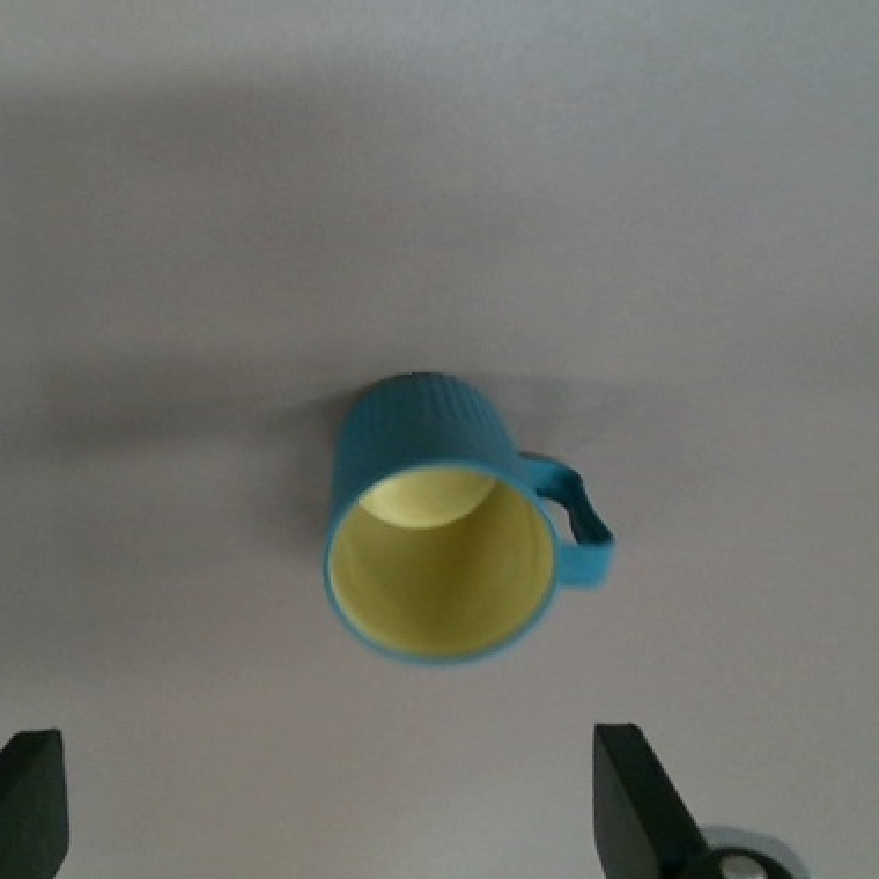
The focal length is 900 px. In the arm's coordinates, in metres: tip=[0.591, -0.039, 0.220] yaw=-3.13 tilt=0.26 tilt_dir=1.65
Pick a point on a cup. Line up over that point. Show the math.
Cup: at (438, 547)
Spot straight below the gripper: (348, 355)
Offset right in the image ~ 0.038 m
Offset up in the image ~ -0.083 m
Image right, in the arm's axes = (cos(yaw), sin(yaw)) = (cos(-3.13), sin(-3.13)) = (-1.000, -0.012)
Image up, in the arm's axes = (-sin(yaw), cos(yaw)) = (0.012, -1.000)
Move = offset right * image right + offset up * image up = 0.038 * (-1.000, -0.012) + (-0.083) * (0.012, -1.000) = (-0.039, 0.083) m
New position = tip + move = (0.591, -0.039) + (-0.039, 0.083) = (0.552, 0.044) m
Distance to move = sqrt((-0.039)**2 + 0.083**2) = 0.092 m
Already lined up (within 0.02 m)? 0.092 >= 0.02, so no
